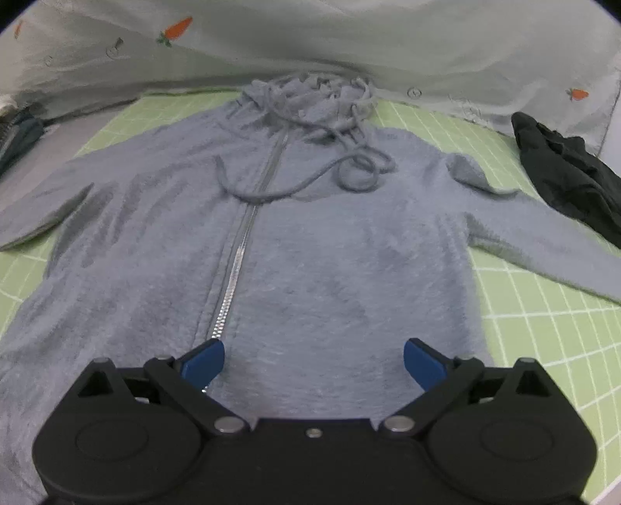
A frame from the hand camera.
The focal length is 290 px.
[request] Tell me if the green checked mat at (543, 326) is farther away than point (547, 169). (Y/N)
[reply] N
[request] Do you see a grey fuzzy zip hoodie anywhere? (Y/N)
[reply] Y
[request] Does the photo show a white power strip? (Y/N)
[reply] N
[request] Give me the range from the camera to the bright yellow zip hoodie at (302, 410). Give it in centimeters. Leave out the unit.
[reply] no bright yellow zip hoodie in view
